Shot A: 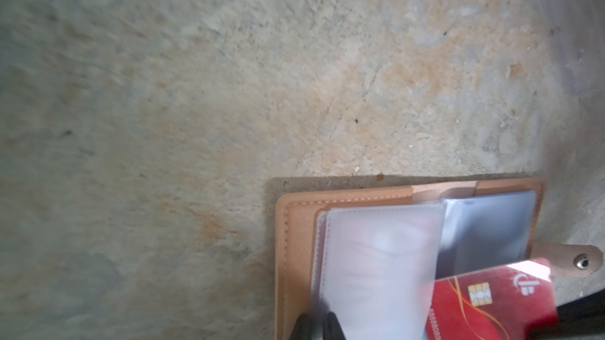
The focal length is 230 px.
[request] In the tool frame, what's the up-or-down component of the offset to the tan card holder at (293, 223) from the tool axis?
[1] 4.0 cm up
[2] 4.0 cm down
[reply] [1] 4.0 cm up
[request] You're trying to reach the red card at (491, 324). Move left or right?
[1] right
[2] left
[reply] [1] right
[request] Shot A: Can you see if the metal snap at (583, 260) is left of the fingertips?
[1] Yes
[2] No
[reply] [2] No
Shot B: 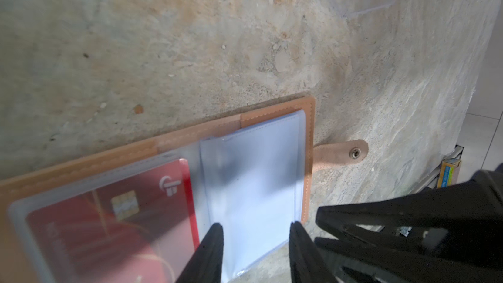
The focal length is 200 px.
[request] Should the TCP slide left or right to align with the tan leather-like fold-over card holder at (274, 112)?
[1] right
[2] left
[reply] [1] right
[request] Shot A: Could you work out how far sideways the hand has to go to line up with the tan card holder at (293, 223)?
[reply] 0.7 cm left
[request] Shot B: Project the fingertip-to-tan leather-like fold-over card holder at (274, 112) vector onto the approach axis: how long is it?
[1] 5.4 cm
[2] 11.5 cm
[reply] [1] 5.4 cm
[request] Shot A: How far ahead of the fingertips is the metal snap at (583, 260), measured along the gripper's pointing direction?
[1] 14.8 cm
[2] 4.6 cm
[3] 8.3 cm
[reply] [2] 4.6 cm
